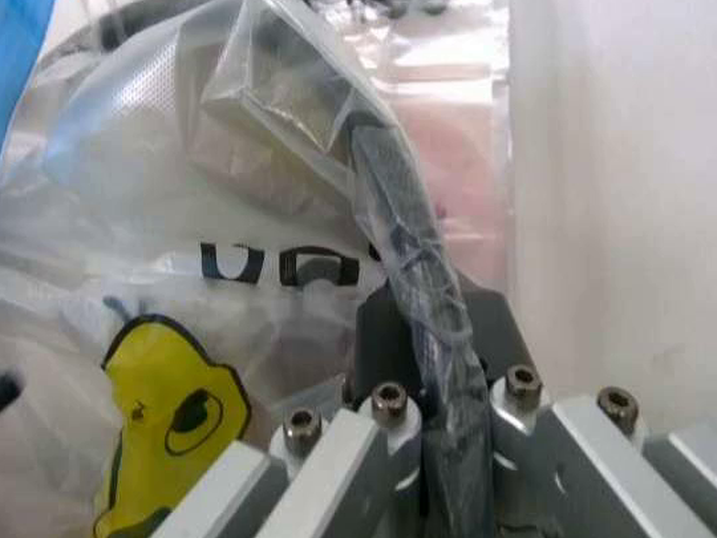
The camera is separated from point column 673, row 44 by 34.2 cm.
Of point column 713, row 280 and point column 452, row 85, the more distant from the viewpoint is point column 713, row 280.
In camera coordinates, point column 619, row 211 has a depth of 39.2 cm.
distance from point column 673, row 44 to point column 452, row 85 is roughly 18.9 cm
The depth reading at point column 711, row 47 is 33.8 cm.
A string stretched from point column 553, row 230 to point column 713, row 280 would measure 15.6 cm.
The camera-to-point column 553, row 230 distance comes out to 40.9 cm.
